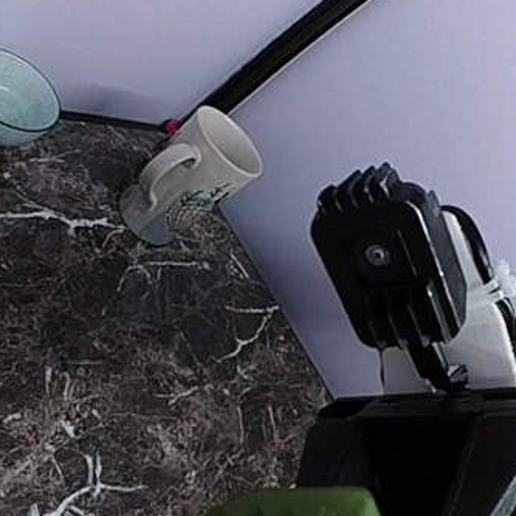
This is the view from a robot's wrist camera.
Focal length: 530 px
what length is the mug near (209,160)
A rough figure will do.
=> roughly 6 inches
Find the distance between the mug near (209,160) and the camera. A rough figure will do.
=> roughly 19 inches
